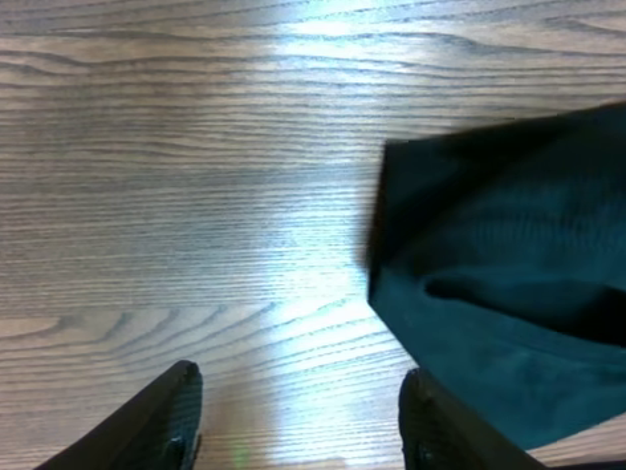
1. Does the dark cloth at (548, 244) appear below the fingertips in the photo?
No.
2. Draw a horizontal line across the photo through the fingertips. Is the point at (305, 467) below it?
Yes.
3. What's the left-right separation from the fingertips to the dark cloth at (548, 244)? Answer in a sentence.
I'd say 128 millimetres to the right.
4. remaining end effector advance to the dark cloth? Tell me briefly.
128 millimetres forward.
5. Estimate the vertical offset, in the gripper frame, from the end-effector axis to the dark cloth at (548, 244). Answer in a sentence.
The gripper should go 32 millimetres down.
